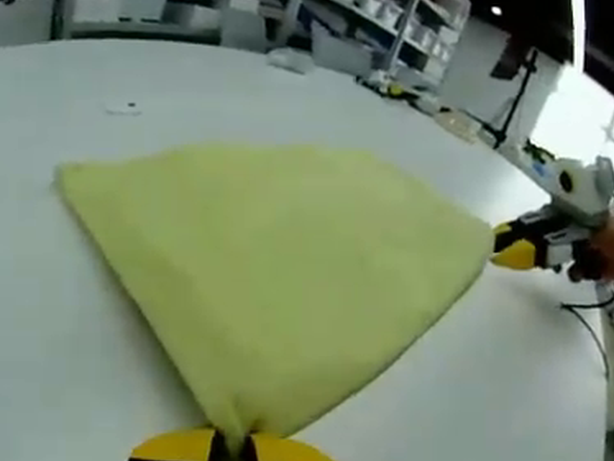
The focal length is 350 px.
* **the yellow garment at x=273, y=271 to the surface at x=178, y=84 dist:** 16in
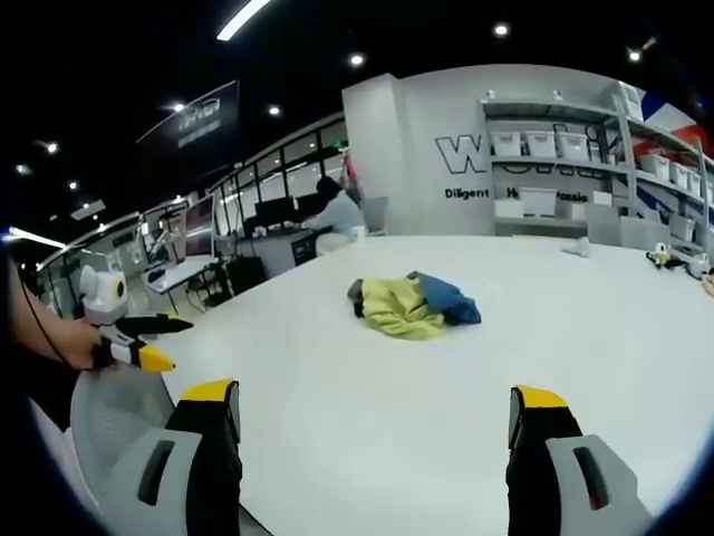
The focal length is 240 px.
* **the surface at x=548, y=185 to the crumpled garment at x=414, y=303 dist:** 102in
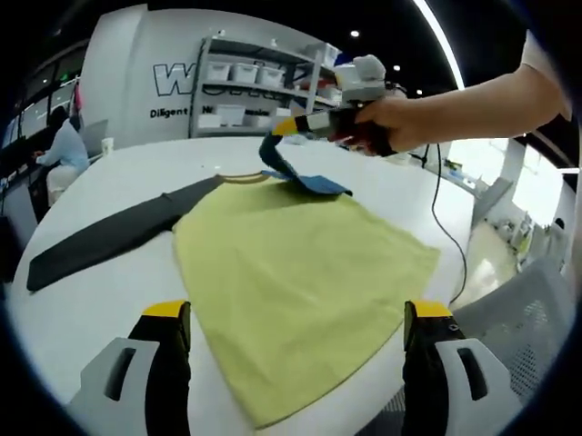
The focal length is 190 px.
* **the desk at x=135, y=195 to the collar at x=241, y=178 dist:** 10in
